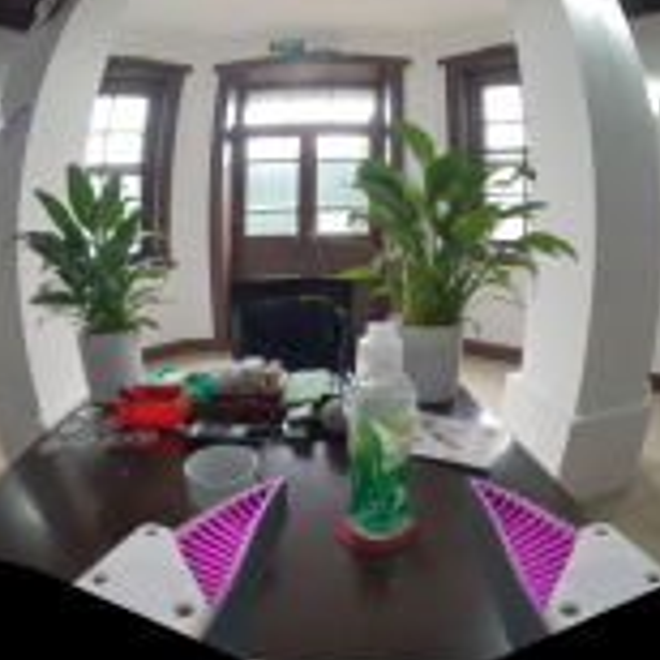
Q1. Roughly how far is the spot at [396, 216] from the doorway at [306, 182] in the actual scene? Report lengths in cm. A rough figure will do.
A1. ~316 centimetres.

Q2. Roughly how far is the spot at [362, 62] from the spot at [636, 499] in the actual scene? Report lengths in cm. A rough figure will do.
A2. ~390 centimetres.

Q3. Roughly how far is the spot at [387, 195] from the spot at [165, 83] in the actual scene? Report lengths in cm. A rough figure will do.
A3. ~361 centimetres.

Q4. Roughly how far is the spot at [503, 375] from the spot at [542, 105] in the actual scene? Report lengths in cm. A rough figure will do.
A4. ~228 centimetres.

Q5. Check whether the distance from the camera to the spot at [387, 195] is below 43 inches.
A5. Yes.

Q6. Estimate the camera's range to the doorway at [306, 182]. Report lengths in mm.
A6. ~3564 millimetres.

